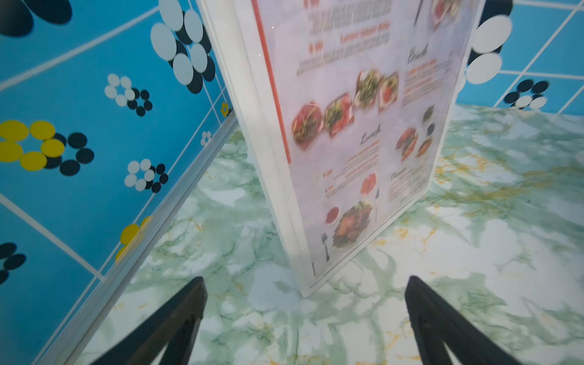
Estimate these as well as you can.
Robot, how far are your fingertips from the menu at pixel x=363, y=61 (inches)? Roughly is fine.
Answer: About 5in straight-line.
